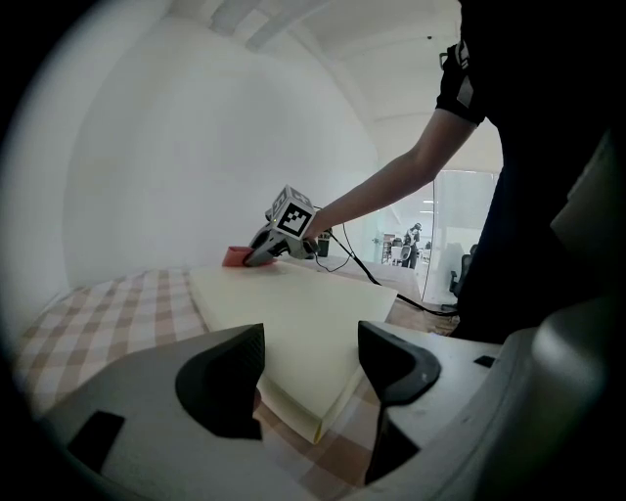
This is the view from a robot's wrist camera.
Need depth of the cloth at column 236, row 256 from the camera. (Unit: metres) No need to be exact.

I'd estimate 0.31 metres.

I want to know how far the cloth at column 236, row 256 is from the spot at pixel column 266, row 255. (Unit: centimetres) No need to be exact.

approx 7 centimetres

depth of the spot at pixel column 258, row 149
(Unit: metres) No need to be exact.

0.55 metres from the camera.

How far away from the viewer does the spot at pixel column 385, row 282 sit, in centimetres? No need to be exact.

It's about 50 centimetres away.

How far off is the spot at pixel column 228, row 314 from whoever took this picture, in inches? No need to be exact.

Its depth is about 5 inches.

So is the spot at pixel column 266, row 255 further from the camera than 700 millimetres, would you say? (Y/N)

N

